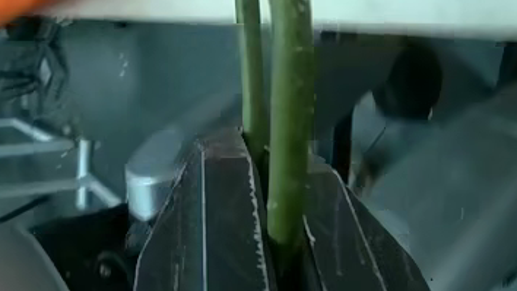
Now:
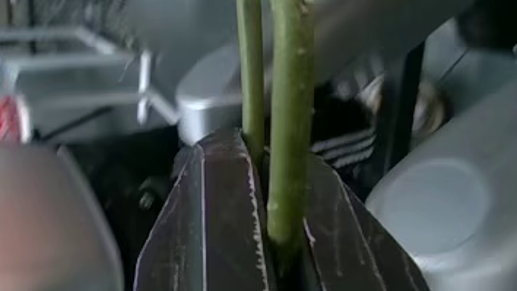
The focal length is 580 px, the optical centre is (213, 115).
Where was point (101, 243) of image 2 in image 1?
out of view
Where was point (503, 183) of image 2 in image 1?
[424, 229]
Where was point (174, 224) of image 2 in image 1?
on the gripper
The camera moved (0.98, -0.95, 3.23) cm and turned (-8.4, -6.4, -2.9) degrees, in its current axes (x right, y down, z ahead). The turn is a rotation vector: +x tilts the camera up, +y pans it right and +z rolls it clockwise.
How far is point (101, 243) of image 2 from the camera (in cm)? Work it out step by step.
Match in image 1: out of view, so can't triangulate
Estimated depth: about 27.2 cm
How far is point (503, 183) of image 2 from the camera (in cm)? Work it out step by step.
Match in image 1: (424, 229)
Lens distortion: small
Corrected for the turn = (424, 229) rotated by (8.4, 6.4, 2.9) degrees = (492, 158)
Disparity in y = 158 - 183 = -25 px
Pixels from centre = 158 - 115 = 43 px
Depth = (focal length * move down - pixels from centre * move ahead) / disparity = (580 * (-0.95) - 43 * 3.23) / (-25) = (-551 - 138.89) / (-25) = -689.89 / (-25) = 27.6 cm
